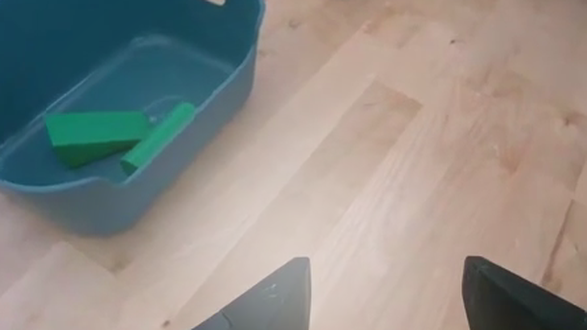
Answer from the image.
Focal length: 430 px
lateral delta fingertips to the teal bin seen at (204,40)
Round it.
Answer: Looks like 13 cm left.
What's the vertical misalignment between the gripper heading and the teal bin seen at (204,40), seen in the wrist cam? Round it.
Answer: That's 7 cm up, gripper frame.
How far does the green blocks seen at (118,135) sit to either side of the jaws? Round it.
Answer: That's 17 cm left.
